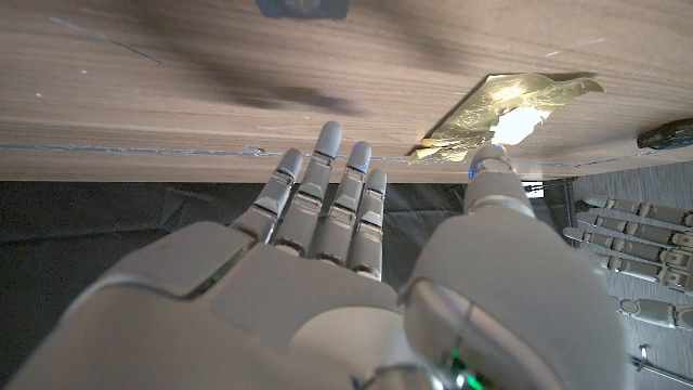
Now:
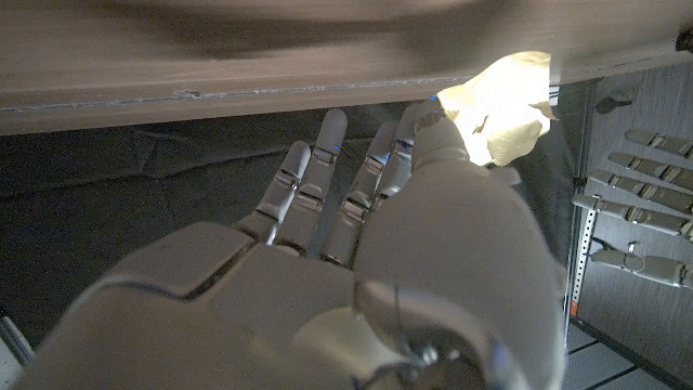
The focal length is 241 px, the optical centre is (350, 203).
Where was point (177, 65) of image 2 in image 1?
[276, 118]
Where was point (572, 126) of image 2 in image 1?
[559, 216]
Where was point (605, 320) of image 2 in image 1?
out of view
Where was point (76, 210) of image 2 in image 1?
[83, 260]
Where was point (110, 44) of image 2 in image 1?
[254, 93]
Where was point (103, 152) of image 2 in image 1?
[132, 204]
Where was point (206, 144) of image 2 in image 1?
[230, 205]
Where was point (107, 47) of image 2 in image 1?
[250, 95]
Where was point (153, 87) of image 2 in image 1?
[235, 138]
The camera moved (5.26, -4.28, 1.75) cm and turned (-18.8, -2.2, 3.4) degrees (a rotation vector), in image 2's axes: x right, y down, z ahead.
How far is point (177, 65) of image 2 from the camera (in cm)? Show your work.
In image 1: (276, 118)
Lens distortion: small, but non-square pixels can throw off triangulation
Depth by eye ≈ 16.0 cm
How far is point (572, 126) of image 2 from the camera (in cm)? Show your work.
In image 1: (559, 216)
Lens distortion: small
Corrected for the turn = (559, 216) rotated by (18.8, 2.2, -3.4) degrees = (584, 120)
Disparity in x = 584 - 572 = 12 px
Pixels from centre = 584 - 350 = 234 px
Depth = (focal length · move right - pixels from centre · move ahead) / disparity = (241 · 5.26 - 234 · 1.75) / 12 = (1267.66 - 409.5) / 12 = 858.16 / 12 = 71.5 cm
